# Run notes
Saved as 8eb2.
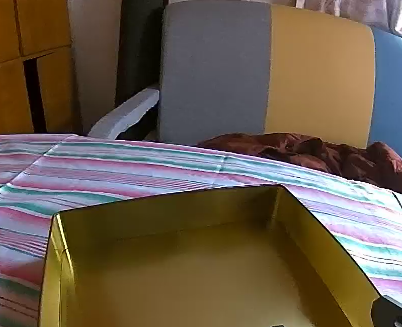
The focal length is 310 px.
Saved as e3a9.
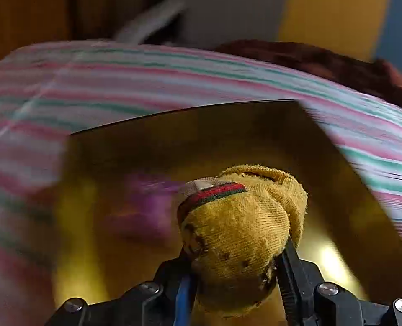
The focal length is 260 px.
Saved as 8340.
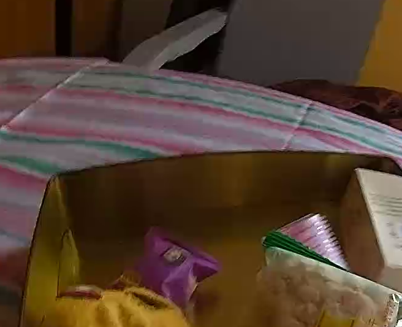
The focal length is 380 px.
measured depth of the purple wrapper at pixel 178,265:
216 mm.
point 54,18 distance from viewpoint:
1032 mm.
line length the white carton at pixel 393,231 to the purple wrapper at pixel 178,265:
139 mm.
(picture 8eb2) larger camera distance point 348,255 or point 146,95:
Point 146,95.
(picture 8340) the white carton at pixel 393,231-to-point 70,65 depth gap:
365 mm.
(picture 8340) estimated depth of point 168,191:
285 mm.
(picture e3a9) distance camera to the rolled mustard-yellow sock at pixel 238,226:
93 mm.
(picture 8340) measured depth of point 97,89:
498 mm.
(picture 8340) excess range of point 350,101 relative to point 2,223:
372 mm.
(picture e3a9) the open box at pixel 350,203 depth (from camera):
236 mm.
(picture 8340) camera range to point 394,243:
209 mm.
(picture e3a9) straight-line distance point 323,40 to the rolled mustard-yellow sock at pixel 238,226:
972 mm.
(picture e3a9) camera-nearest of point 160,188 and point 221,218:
Point 221,218.
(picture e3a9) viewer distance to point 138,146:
282 mm.
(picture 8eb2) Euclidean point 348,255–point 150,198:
218 mm.
